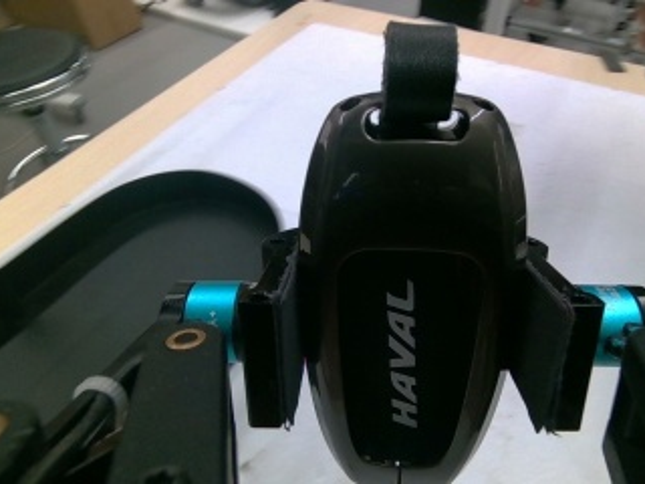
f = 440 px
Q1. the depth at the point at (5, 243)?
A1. Roughly 35.6 centimeters.

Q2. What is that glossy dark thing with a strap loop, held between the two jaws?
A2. It is a car key fob.

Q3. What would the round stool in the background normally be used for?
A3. It is normally used for sitting on.

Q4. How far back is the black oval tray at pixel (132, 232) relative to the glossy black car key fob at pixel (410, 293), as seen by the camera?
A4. Roughly 25.5 centimeters.

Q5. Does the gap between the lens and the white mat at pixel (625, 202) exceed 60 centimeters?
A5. No.

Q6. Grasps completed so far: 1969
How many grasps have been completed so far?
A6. 1969 grasps

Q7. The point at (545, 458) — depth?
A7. Roughly 21.7 centimeters.

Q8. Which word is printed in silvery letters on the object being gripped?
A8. HAVAL

